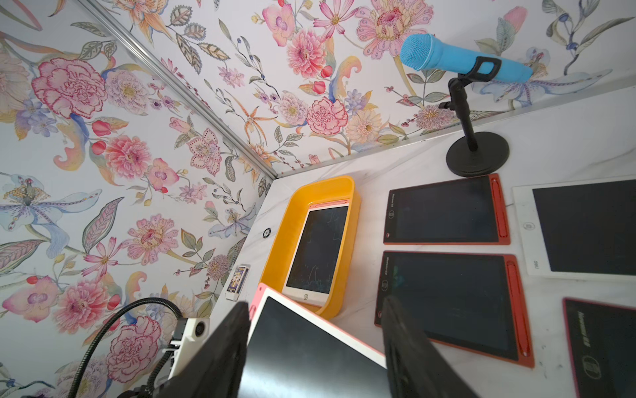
**how far till the fingertips are even with the held tablet at (309, 345)
[mm]**
approximately 106 millimetres

**What's the horizontal offset of the held tablet at (309, 345) from the tool tip in this view in mm?**
3 millimetres to the left

**According to the camera on the gripper, do we move up or down to point at the held tablet at (309, 345)?**
down

